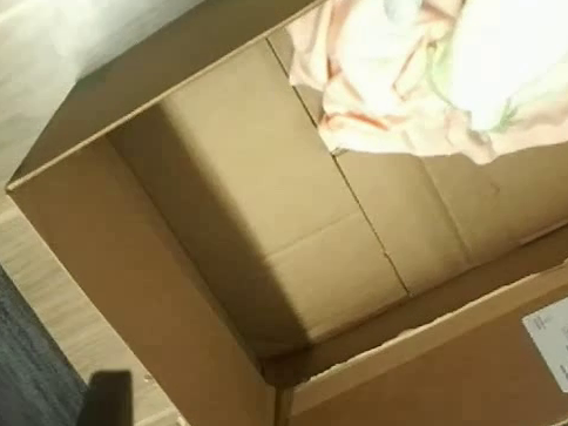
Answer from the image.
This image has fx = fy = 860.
(1) Find the real distance, not the image one, between the spot at (x=328, y=11) and the spot at (x=128, y=282).
Solution: 27.9 centimeters
(2) Which is closest to the camera between the spot at (x=95, y=343) and the spot at (x=176, y=405)?
Solution: the spot at (x=176, y=405)
(3) What is the distance between the camera and the spot at (x=565, y=362)?
Solution: 68.2 centimeters
(4) am i right that the spot at (x=299, y=157) is further from camera than the spot at (x=128, y=282)
Write 1 for yes and 0 for no.
Solution: 1
